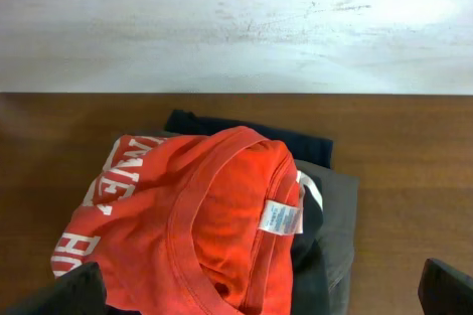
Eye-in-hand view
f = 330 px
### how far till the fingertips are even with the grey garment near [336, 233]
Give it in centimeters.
22.4 cm.

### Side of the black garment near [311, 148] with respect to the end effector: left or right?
Right.

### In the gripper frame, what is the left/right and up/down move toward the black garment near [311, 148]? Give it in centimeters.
Right: 6.4 cm; down: 11.0 cm.

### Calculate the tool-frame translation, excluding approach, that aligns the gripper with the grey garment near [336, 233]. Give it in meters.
Right: 0.081 m; down: 0.162 m.

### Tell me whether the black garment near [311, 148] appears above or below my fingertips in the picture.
Above.

